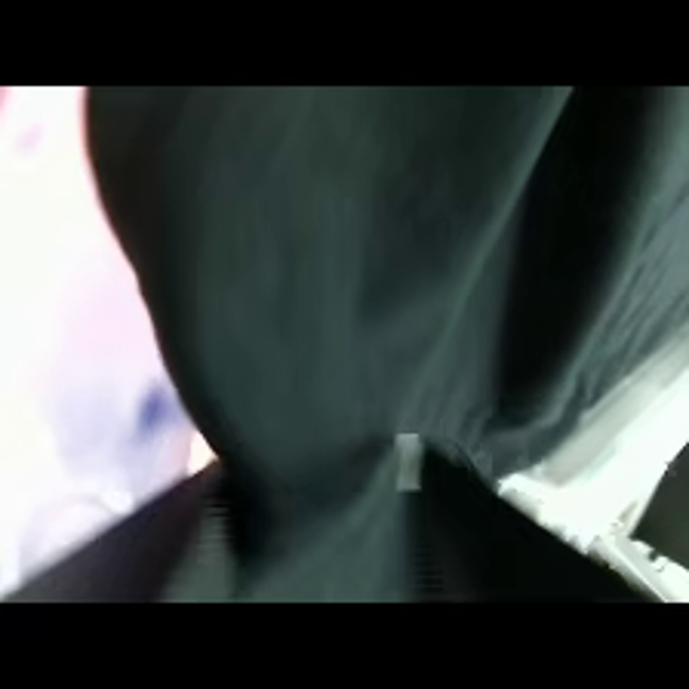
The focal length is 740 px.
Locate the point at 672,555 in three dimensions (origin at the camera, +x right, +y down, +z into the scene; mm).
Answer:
(358, 203, 754)

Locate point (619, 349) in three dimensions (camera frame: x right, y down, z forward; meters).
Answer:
(0.163, -0.004, 0.402)

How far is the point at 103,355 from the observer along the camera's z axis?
0.143m

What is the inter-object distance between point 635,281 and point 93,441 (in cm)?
30.2

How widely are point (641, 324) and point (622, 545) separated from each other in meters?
0.276

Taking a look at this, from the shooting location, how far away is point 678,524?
0.729 m

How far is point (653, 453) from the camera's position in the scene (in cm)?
67.2

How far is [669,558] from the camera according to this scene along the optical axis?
2.488 feet

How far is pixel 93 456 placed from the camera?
0.154 m

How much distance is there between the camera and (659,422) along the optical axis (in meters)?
0.625

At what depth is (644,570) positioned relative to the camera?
0.600 meters

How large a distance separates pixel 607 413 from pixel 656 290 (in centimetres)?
16.4

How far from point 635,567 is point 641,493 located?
12.3 cm

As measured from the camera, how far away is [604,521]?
0.619m

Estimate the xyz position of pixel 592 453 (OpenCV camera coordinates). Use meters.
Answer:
(0.193, 0.070, 0.527)

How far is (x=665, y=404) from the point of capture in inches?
23.99
